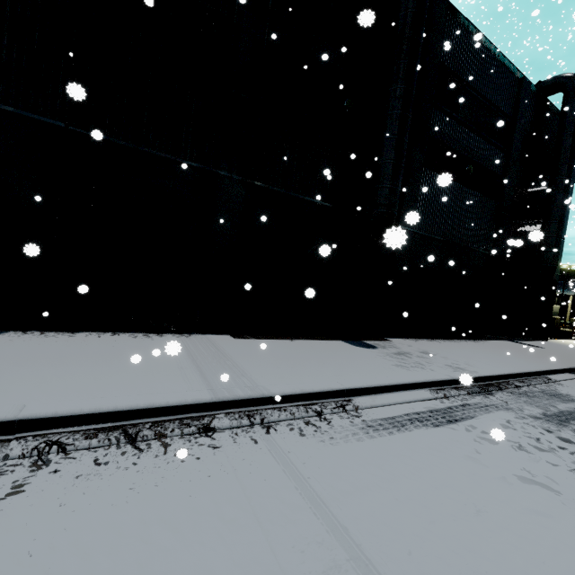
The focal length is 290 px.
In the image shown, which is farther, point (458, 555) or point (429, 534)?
point (429, 534)

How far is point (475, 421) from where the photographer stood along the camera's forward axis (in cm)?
566

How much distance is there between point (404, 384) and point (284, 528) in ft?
15.9

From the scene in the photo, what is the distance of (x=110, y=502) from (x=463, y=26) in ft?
67.1

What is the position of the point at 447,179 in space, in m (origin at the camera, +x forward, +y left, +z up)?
(2.48, -1.38, 0.93)

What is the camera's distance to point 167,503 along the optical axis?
2.77 meters

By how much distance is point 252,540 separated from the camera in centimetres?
250

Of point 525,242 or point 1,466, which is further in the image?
point 525,242

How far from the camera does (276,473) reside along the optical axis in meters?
3.40

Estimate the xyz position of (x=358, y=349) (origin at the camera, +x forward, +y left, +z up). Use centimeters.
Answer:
(969, -241, -207)

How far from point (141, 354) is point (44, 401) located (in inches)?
92.8

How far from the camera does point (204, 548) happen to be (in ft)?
7.79

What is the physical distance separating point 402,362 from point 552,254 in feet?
48.0

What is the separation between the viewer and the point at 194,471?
10.6ft

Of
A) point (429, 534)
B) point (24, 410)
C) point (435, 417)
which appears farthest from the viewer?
point (435, 417)

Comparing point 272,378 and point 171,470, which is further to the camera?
point 272,378

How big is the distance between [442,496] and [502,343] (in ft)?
53.8

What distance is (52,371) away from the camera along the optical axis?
474 cm

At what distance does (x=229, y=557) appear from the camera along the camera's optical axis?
2332 millimetres

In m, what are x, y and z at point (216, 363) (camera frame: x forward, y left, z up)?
(6.25, 1.53, -1.65)

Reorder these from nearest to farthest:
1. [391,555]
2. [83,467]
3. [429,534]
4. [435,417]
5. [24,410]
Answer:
[391,555]
[429,534]
[83,467]
[24,410]
[435,417]

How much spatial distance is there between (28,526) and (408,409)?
5.76 metres

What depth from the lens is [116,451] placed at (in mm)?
3406
